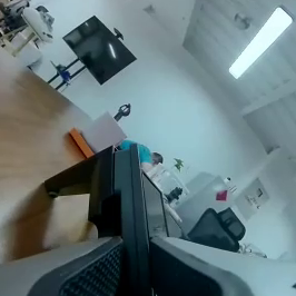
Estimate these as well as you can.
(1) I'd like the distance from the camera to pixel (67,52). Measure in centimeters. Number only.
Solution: 304.3
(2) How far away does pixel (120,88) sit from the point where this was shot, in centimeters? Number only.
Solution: 298.9
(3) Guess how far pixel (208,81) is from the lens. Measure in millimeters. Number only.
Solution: 3067
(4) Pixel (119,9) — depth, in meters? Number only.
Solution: 3.097
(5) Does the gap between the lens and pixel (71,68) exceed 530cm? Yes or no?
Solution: No.
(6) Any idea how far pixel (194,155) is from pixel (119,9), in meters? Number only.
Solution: 3.557
